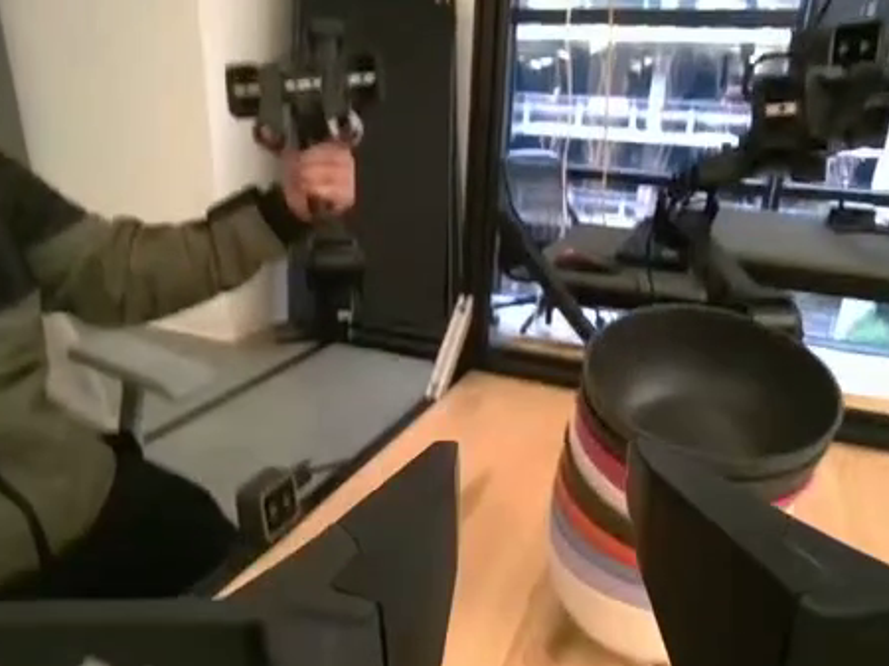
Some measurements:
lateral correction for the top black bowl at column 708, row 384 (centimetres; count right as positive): +14
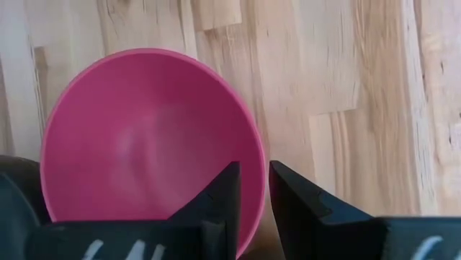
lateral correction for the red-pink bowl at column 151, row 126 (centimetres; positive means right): -8
